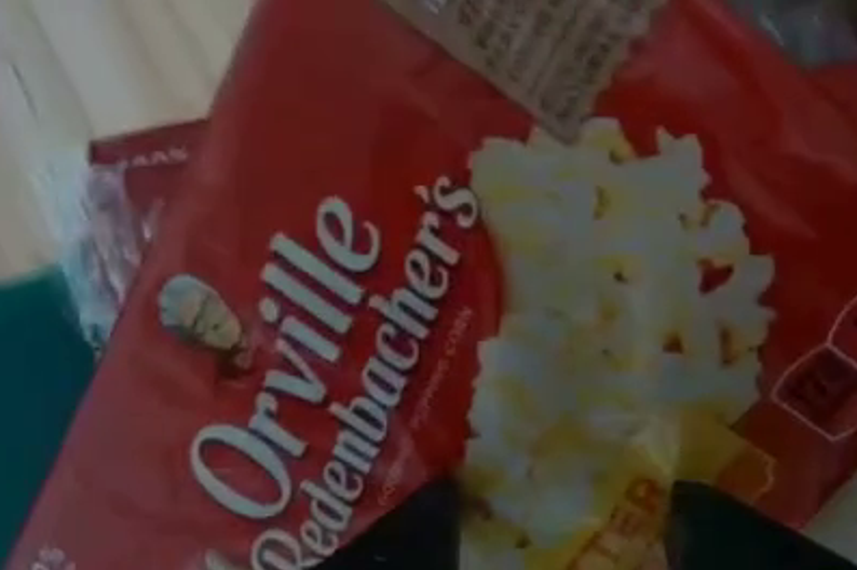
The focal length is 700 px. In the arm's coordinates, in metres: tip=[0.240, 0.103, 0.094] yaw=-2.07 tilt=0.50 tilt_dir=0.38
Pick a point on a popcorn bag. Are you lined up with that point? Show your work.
Popcorn bag: pixel (558, 264)
Spot straight below the gripper: (576, 512)
Error right in the picture ≈ 0.001 m
Error up in the picture ≈ 0.037 m
Picture right, in the arm's axes = (cos(yaw), sin(yaw)) = (cos(-2.07), sin(-2.07)) = (-0.479, -0.878)
Picture up, in the arm's axes = (-sin(yaw), cos(yaw)) = (0.878, -0.479)
Move = error right × picture right + error up × picture up = 0.001 × (-0.479, -0.878) + 0.037 × (0.878, -0.479) = (0.032, -0.019) m
Target = tip + move = (0.240, 0.103) + (0.032, -0.019) = (0.272, 0.084) m
Distance to move = √(0.032² + (-0.019)²) = 0.037 m
Lined up (within 0.02 m)? 0.037 ≥ 0.02, so no
